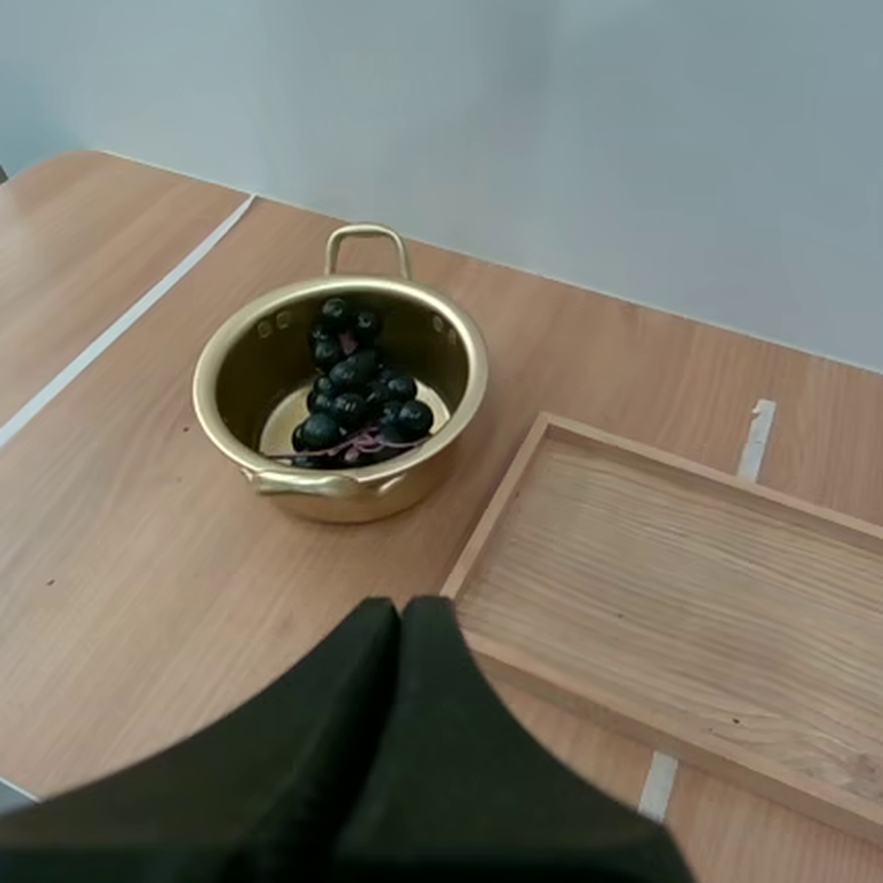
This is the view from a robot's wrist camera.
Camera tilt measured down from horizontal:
51°
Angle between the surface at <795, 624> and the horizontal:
0°
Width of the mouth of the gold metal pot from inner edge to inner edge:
15.5 cm
